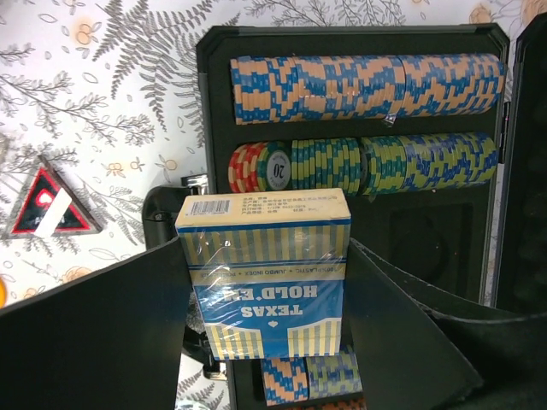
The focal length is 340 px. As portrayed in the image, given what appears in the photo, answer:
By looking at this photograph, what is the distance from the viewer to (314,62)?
0.652 ft

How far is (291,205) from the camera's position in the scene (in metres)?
0.131

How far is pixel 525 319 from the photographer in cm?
4.1

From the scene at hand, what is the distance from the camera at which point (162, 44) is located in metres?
0.242

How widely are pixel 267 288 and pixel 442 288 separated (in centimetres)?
18.3

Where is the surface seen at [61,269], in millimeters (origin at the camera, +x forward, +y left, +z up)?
(268, 170, -51)

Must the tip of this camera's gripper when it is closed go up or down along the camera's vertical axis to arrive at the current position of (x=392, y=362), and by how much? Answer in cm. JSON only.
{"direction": "down", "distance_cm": 2.3}

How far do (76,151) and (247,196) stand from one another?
18.1cm

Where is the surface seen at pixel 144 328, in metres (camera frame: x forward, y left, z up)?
(0.089, 0.034, -0.033)

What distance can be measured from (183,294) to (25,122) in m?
0.210

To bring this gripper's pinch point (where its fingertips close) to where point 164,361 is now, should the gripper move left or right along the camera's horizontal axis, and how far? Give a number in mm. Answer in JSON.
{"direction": "left", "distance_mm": 31}

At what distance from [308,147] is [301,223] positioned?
9.7 centimetres

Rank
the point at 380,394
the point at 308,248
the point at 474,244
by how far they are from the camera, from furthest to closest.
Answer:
the point at 474,244 > the point at 308,248 > the point at 380,394

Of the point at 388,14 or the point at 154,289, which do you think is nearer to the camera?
the point at 154,289

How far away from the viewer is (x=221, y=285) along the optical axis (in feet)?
0.466

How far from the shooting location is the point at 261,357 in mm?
171

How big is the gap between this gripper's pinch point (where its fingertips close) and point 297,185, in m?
0.070

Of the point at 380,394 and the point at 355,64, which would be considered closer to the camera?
the point at 380,394

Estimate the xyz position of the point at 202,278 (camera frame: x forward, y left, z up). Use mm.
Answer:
(140, 29, -30)

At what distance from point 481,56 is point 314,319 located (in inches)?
7.85

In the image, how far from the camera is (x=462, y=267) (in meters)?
0.259

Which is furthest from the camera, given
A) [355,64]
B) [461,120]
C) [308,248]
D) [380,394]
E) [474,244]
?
[474,244]

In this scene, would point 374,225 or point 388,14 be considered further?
point 388,14

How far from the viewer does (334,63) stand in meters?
0.200

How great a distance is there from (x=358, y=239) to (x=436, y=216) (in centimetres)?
6.3

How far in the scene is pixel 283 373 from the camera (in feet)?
0.789

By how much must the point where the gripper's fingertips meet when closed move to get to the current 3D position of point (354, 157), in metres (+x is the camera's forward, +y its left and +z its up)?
(0.061, -0.054, 0.048)
